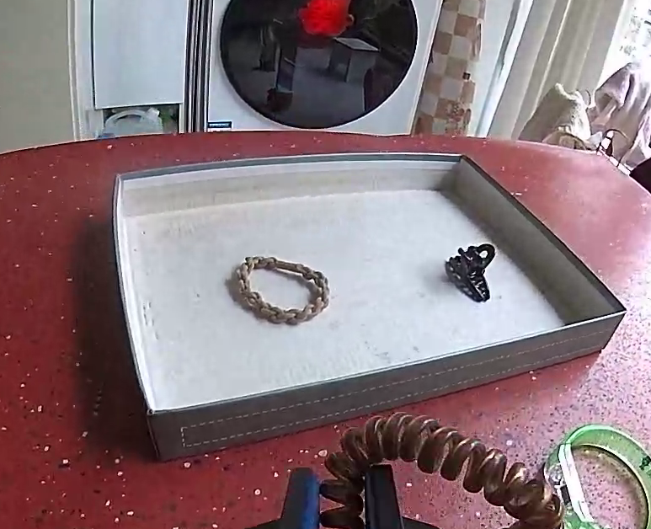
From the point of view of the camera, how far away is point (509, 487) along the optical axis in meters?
0.095

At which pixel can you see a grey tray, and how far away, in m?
[387, 395], 0.245 m

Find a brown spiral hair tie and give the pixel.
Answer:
(446,455)

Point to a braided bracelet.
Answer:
(283, 292)

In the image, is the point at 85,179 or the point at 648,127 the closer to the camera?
the point at 85,179

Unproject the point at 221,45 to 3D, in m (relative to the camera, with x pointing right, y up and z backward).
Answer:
(-0.248, 0.533, -1.161)

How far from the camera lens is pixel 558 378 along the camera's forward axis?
0.290 meters

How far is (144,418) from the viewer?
0.760 feet

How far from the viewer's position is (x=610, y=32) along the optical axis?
1.015 metres

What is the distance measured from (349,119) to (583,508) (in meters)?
1.285

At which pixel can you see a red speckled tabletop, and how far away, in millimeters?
(0,462), 199 millimeters

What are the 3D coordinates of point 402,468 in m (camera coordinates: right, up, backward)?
(0.036, -0.095, -0.227)

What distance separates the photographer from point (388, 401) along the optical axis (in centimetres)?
24.9

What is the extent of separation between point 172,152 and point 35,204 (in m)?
0.134

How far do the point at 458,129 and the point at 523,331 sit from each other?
4.311ft

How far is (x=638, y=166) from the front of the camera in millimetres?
887

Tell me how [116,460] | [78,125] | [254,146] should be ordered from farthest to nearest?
[78,125], [254,146], [116,460]

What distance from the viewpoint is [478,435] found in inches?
9.80

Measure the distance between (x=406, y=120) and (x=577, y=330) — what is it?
1.234 m

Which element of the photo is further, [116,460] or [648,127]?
[648,127]

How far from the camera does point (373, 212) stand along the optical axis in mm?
403
